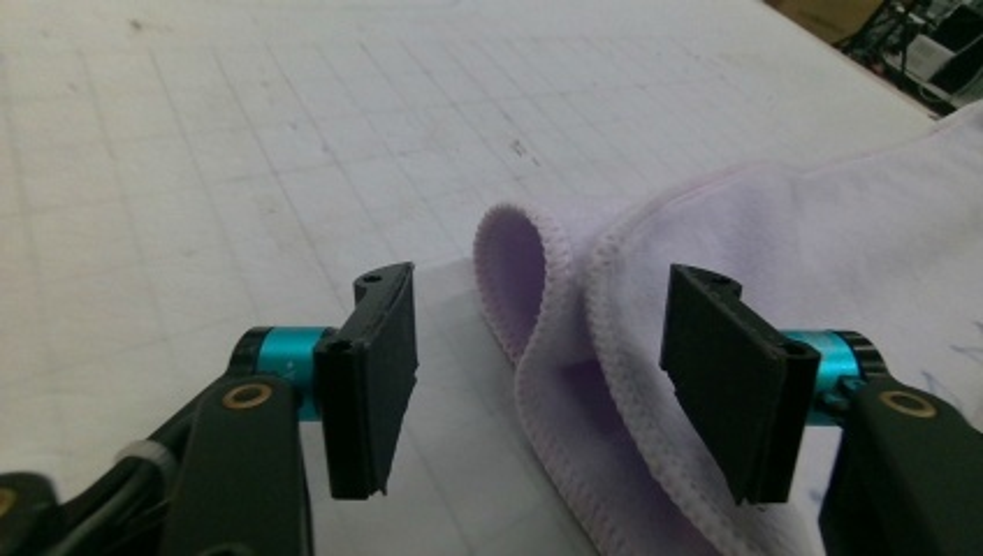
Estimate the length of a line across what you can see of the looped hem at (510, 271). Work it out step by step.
Physical size ≈ 3.9 cm
Edge pixels: (510, 207), (510, 360)
Size in pixels = 360 − 207 = 153 px
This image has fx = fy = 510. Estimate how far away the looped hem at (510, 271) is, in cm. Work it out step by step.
Depth = focal length × physical size / size in pixels = 510 × 3.9 / 153 = 13.0 cm
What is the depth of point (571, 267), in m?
0.110
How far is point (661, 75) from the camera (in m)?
0.288
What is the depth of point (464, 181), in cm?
17.8
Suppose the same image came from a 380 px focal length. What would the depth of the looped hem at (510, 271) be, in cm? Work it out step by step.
Depth = focal length × physical size / size in pixels = 380 × 3.9 / 153 = 9.7 cm
